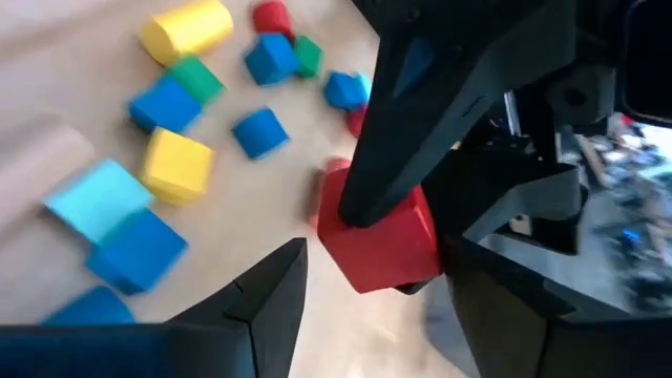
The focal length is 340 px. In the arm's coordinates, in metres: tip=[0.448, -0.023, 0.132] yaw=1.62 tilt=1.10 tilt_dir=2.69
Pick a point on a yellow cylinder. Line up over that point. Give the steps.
Yellow cylinder: at (183, 32)
Spot straight below the gripper: (371, 248)
Error right in the image ≈ -0.059 m
Error up in the image ≈ 0.159 m
Image right, in the arm's axes = (cos(yaw), sin(yaw)) = (cos(1.62), sin(1.62)) = (-0.049, 0.999)
Image up, in the arm's axes = (-sin(yaw), cos(yaw)) = (-0.999, -0.049)
Move = error right × image right + error up × image up = -0.059 × (-0.049, 0.999) + 0.159 × (-0.999, -0.049) = (-0.156, -0.067) m
Target = tip + move = (0.448, -0.023) + (-0.156, -0.067) = (0.292, -0.090) m
Length of the move = √((-0.156)² + (-0.067)²) = 0.170 m
Lined up to begin with (within 0.02 m)? 0.170 ≥ 0.02, so no
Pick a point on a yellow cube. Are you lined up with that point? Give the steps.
Yellow cube: at (179, 162)
Spot straight below the gripper: (371, 248)
Error right in the image ≈ -0.038 m
Error up in the image ≈ 0.069 m
Image right, in the arm's axes = (cos(yaw), sin(yaw)) = (cos(1.62), sin(1.62)) = (-0.049, 0.999)
Image up, in the arm's axes = (-sin(yaw), cos(yaw)) = (-0.999, -0.049)
Move = error right × image right + error up × image up = -0.038 × (-0.049, 0.999) + 0.069 × (-0.999, -0.049) = (-0.067, -0.041) m
Target = tip + move = (0.448, -0.023) + (-0.067, -0.041) = (0.381, -0.064) m
Length of the move = √((-0.067)² + (-0.041)²) = 0.079 m
Lined up (within 0.02 m)? 0.079 ≥ 0.02, so no
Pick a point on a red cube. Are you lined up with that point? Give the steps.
Red cube: at (271, 21)
Spot straight below the gripper: (371, 248)
Error right in the image ≈ 0.003 m
Error up in the image ≈ 0.244 m
Image right, in the arm's axes = (cos(yaw), sin(yaw)) = (cos(1.62), sin(1.62)) = (-0.049, 0.999)
Image up, in the arm's axes = (-sin(yaw), cos(yaw)) = (-0.999, -0.049)
Move = error right × image right + error up × image up = 0.003 × (-0.049, 0.999) + 0.244 × (-0.999, -0.049) = (-0.244, -0.009) m
Target = tip + move = (0.448, -0.023) + (-0.244, -0.009) = (0.204, -0.032) m
Length of the move = √((-0.244)² + (-0.009)²) = 0.244 m
Lined up (within 0.02 m)? 0.244 ≥ 0.02, so no
